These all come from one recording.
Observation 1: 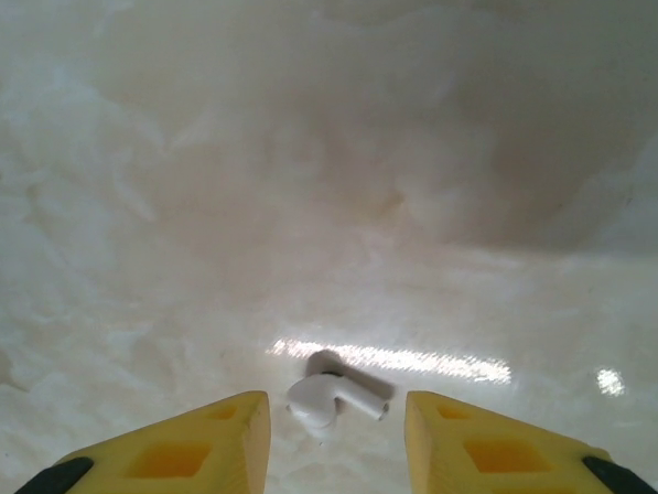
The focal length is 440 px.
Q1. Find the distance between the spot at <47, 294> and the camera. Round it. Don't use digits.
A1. Seven inches

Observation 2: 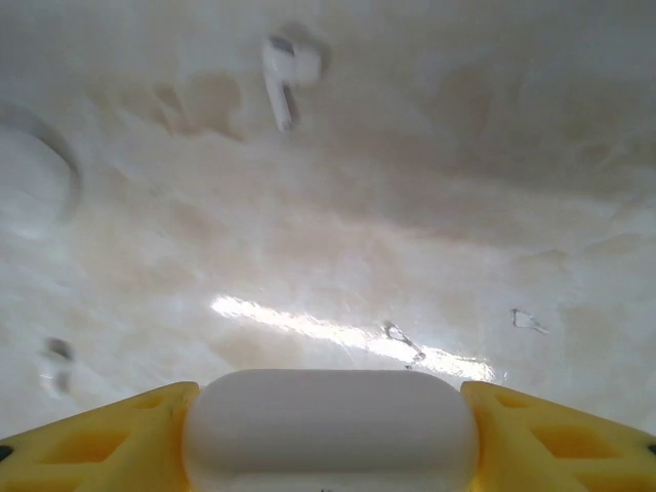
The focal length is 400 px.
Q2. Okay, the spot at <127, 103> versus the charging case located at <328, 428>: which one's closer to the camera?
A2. The charging case located at <328, 428>

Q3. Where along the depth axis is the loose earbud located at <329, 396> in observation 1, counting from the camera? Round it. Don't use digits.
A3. Six inches

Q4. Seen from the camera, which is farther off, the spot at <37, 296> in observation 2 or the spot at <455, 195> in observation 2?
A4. The spot at <37, 296> in observation 2

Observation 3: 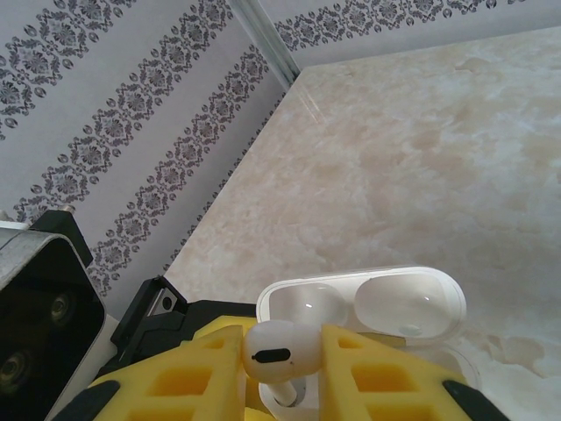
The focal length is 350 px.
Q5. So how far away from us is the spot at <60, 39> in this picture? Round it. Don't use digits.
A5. Twenty inches

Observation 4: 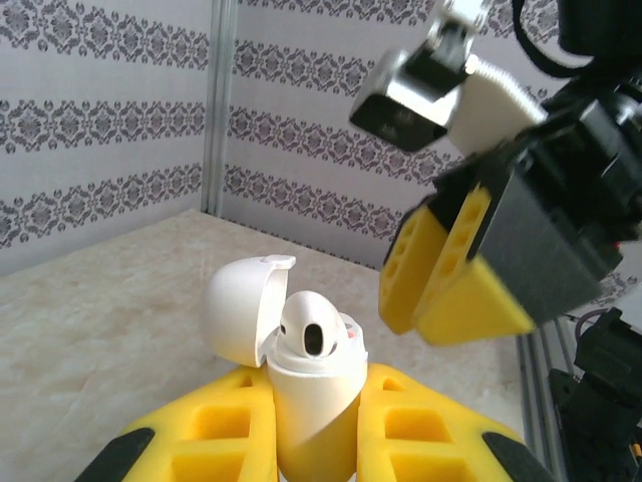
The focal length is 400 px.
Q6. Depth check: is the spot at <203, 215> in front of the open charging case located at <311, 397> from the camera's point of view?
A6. No

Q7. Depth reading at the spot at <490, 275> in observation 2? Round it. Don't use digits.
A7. Six inches

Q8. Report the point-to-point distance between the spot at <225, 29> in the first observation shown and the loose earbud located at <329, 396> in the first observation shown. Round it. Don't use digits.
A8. Five inches

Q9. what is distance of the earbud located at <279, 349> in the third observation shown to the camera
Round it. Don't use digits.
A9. Three inches

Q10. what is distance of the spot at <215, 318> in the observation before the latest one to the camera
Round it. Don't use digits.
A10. Five inches

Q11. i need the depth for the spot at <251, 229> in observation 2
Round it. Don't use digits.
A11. Seven inches

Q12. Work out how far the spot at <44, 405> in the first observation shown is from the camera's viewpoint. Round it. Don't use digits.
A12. Eight inches

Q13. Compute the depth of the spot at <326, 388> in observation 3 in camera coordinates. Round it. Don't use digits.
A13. Three inches

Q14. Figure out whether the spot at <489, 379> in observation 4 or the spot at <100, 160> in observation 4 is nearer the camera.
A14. The spot at <489, 379> in observation 4

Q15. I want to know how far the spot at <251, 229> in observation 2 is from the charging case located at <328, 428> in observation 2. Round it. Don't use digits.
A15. Five inches

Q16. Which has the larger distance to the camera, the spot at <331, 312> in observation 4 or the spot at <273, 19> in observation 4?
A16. The spot at <273, 19> in observation 4

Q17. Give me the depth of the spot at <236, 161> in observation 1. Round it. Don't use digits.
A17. Five inches

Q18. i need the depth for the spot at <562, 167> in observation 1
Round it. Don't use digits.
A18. Four inches

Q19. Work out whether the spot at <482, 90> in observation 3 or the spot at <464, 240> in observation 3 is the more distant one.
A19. The spot at <482, 90> in observation 3

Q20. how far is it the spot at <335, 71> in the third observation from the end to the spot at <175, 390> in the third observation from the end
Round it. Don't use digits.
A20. Five inches

